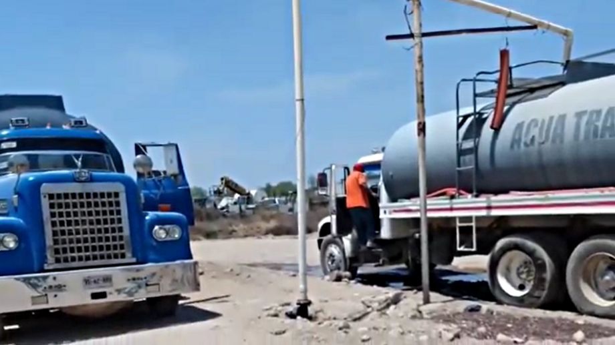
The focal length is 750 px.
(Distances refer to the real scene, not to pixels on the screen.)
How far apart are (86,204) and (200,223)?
31.8 meters

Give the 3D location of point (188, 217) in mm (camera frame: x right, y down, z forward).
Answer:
(-1757, 673, 11109)

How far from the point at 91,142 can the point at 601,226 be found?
22.1ft

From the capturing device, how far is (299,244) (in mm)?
9219

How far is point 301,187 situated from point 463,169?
3.06 m

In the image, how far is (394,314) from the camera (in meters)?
9.22

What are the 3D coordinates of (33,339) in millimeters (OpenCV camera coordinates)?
(-3144, 1922, 8594)

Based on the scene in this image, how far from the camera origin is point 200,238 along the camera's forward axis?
37.3 metres

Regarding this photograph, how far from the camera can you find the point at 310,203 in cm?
2012

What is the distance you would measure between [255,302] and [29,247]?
3409 mm

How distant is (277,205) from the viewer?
4738cm

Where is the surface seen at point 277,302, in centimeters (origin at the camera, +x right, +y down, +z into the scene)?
(-42, 182, 1046)

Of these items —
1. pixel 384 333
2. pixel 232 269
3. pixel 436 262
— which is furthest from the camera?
pixel 232 269

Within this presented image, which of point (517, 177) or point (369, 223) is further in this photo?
point (369, 223)

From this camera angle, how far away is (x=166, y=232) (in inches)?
369

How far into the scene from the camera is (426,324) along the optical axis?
841 cm

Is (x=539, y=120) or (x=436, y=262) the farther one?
(x=436, y=262)

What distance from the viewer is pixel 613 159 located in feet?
29.0

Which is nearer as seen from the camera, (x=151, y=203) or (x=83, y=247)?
(x=83, y=247)

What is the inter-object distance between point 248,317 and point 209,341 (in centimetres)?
139

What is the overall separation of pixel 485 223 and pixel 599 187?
2.03 metres

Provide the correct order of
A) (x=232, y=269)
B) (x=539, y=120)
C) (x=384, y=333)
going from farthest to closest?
(x=232, y=269)
(x=539, y=120)
(x=384, y=333)

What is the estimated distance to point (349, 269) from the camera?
1391 cm
